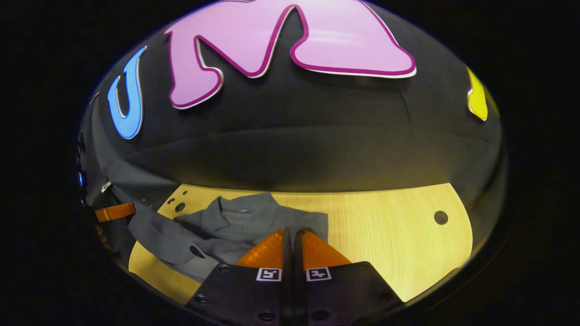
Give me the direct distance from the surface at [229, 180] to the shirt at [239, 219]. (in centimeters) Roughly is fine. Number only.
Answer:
12
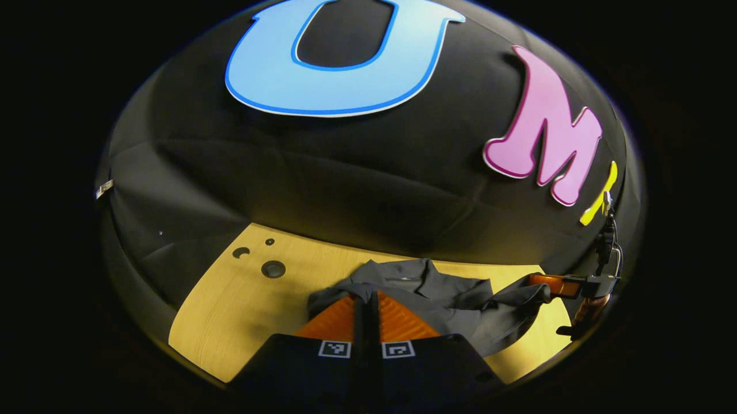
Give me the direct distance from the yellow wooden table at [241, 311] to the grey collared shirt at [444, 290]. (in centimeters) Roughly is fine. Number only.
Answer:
42
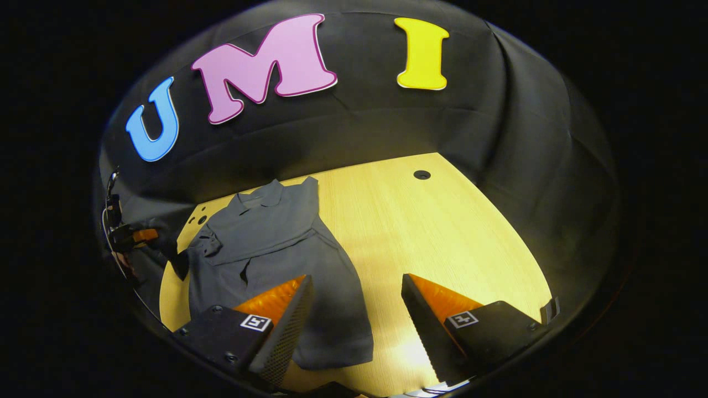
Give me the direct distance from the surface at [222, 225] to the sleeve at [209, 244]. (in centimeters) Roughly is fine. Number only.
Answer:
10
